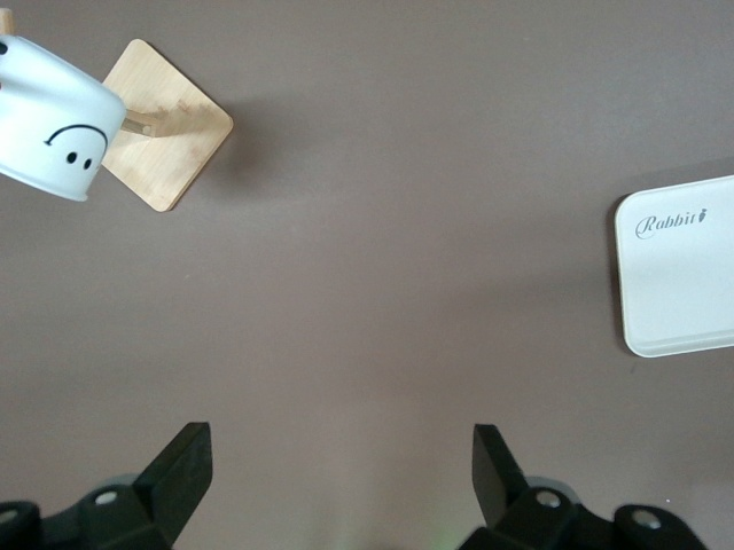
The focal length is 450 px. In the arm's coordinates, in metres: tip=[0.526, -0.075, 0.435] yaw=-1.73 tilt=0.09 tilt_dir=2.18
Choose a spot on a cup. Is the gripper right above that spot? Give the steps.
Cup: pixel (62, 119)
Where the gripper would land: (384, 276)
Gap right in the picture ≈ -0.216 m
Gap up in the picture ≈ 0.156 m
Picture right, in the arm's axes = (cos(yaw), sin(yaw)) = (cos(-1.73), sin(-1.73)) = (-0.159, -0.987)
Picture up, in the arm's axes = (-sin(yaw), cos(yaw)) = (0.987, -0.159)
Move = gap right × picture right + gap up × picture up = -0.216 × (-0.159, -0.987) + 0.156 × (0.987, -0.159) = (0.188, 0.188) m
New position = tip + move = (0.526, -0.075) + (0.188, 0.188) = (0.714, 0.113) m
Distance to move = √(0.188² + 0.188²) = 0.266 m
Lined up (within 0.02 m)? 0.266 ≥ 0.02, so no
